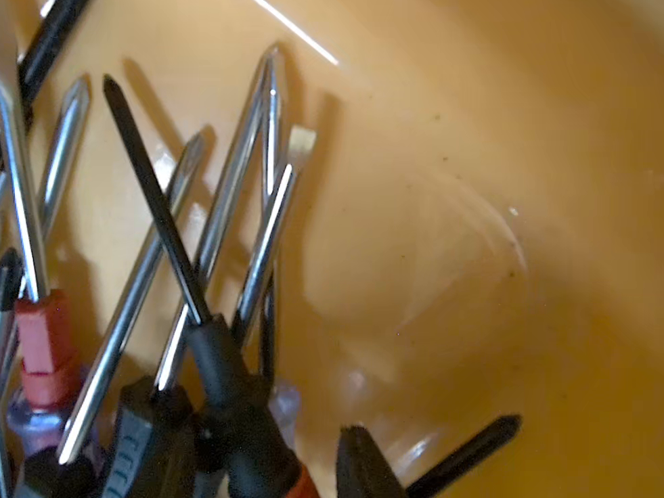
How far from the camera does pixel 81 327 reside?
119mm

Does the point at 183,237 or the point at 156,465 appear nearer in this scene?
the point at 156,465

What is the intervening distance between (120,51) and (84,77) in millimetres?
11

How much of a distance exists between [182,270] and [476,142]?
0.072 m

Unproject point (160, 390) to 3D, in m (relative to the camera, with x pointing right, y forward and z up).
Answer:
(-0.041, 0.106, -0.031)

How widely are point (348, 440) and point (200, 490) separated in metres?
0.033

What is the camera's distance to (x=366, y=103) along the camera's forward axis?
0.348ft

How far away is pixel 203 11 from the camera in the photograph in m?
0.093

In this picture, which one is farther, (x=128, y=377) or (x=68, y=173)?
(x=128, y=377)

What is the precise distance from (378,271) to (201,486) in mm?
60

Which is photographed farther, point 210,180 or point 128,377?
point 128,377

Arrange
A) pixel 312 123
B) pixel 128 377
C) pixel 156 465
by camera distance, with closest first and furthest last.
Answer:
pixel 156 465 < pixel 312 123 < pixel 128 377

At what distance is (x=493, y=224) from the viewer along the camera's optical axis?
0.118 metres

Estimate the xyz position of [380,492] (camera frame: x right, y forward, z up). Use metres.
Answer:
(0.007, 0.081, -0.036)

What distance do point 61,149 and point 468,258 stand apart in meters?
0.102

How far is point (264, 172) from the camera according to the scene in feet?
0.333

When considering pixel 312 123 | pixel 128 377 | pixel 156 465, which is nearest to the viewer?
pixel 156 465

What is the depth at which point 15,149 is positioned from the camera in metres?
0.088

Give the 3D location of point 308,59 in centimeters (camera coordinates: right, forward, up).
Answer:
(-0.5, 9.8, 3.9)

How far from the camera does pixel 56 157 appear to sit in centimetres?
9.9

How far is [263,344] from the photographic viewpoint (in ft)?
0.391

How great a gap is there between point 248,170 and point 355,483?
0.061m

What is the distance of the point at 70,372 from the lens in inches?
4.32
